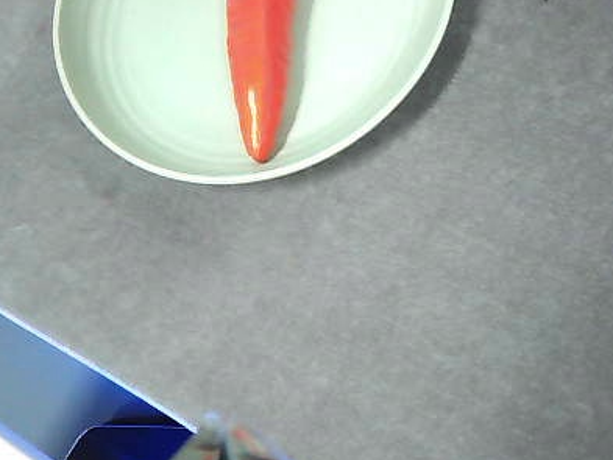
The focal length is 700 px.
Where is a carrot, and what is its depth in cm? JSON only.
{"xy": [259, 25], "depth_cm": 33.8}
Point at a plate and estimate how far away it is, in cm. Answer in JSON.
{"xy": [152, 72], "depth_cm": 36.9}
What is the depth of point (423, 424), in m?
0.297
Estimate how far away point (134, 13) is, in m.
0.386
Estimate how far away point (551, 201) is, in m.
0.304
